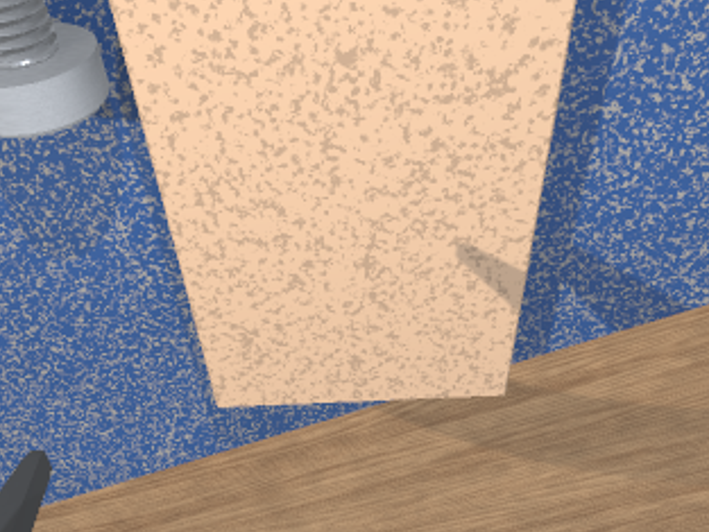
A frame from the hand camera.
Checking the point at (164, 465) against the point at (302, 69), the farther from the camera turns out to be the point at (164, 465).
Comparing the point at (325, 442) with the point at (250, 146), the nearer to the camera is the point at (250, 146).
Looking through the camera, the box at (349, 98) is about 7.2 inches away.
